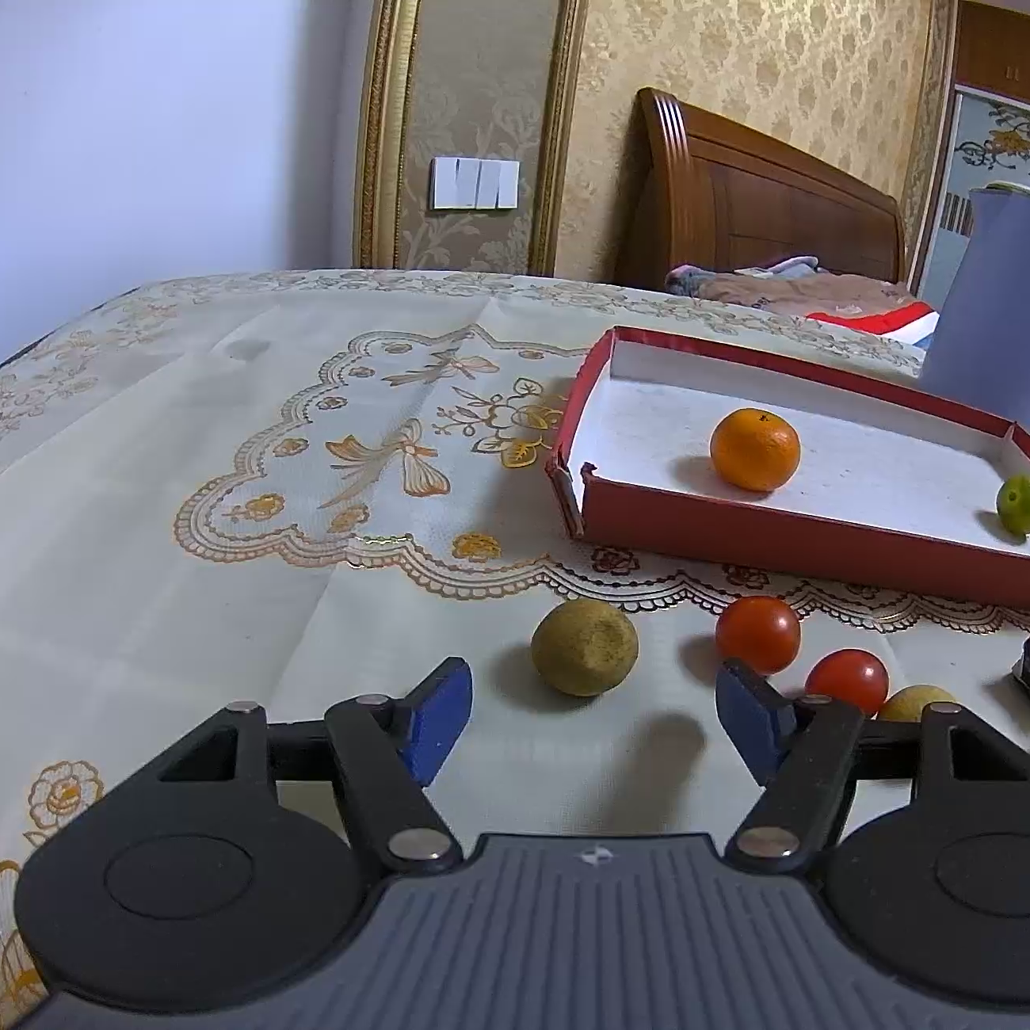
Input: In a depth visualization where nearer surfaces are drawn brighter, which would appear darker, the tan round fruit near <585, 649> or the lilac kettle?
Output: the lilac kettle
Input: With depth measured from the camera, does `depth(the tan round fruit near <585, 649>) < depth(the green fruit near <1020, 502>)` hold?
Output: yes
Input: From the camera's view, a person staring at the tan round fruit near <585, 649> hears 'look at the lilac kettle'. Which way do they turn, left or right?
Output: right
Input: From the camera, which is not to the left of the other, the tan round fruit near <585, 649> or the lilac kettle?
Output: the lilac kettle
